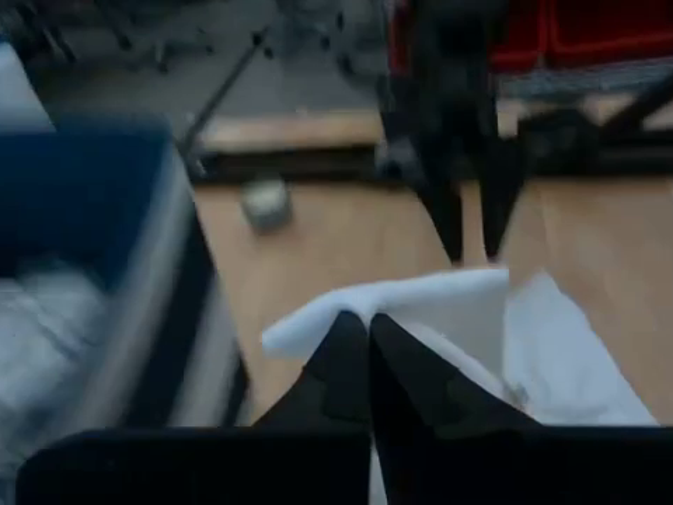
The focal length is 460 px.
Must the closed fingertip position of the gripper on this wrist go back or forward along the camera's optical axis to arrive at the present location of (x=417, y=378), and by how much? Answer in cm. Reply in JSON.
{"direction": "back", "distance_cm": 3.6}

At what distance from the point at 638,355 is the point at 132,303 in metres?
0.365

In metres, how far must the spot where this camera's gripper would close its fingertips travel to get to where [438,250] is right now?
0.375

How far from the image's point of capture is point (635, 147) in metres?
0.502

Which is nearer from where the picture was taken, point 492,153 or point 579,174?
point 492,153

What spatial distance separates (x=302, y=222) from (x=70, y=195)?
29.7cm

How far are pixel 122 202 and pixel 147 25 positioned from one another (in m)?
4.521

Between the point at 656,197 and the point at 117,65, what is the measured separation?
393.2 centimetres

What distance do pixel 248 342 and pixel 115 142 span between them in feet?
0.796

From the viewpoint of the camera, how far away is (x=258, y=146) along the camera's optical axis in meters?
0.675

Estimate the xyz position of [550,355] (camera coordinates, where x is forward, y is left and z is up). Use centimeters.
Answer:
(35.5, -16.7, -8.1)

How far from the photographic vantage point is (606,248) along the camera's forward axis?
43.1cm

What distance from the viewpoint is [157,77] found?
3.186m

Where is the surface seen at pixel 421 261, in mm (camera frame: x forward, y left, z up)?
(464, -86, -9)

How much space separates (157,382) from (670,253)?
0.444 meters

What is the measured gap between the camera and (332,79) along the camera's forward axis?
2.736 meters

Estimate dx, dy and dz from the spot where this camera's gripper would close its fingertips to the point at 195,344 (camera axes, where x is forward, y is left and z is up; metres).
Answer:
(0.128, 0.083, -0.028)

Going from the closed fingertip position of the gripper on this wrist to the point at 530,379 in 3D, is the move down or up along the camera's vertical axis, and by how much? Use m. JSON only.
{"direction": "down", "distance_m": 0.077}

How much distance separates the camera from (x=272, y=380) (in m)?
0.396

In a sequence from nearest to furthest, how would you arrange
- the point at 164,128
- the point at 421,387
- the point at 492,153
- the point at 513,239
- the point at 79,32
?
1. the point at 421,387
2. the point at 164,128
3. the point at 492,153
4. the point at 513,239
5. the point at 79,32

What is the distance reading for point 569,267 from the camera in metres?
0.423

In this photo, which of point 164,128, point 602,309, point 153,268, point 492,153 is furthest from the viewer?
point 602,309

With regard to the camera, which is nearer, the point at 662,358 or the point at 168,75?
the point at 662,358

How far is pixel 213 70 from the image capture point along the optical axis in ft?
10.158

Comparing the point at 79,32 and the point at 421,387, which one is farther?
the point at 79,32

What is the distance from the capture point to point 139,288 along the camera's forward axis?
180mm

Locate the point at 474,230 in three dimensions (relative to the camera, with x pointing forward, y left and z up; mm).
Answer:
(481, -145, 23)
